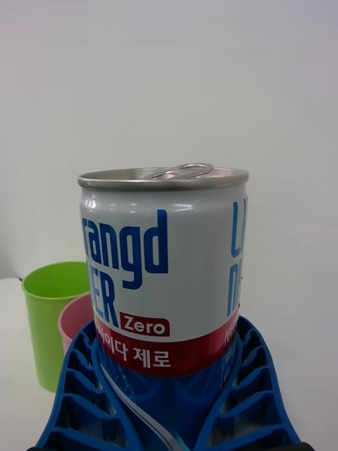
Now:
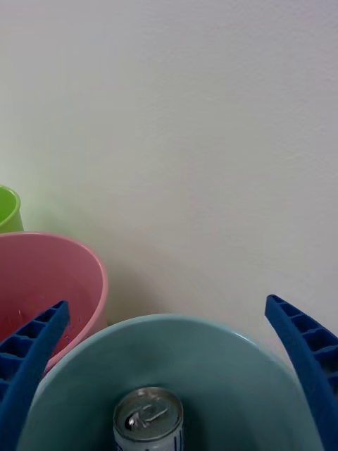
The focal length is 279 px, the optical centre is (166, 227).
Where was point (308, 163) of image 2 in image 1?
[260, 253]
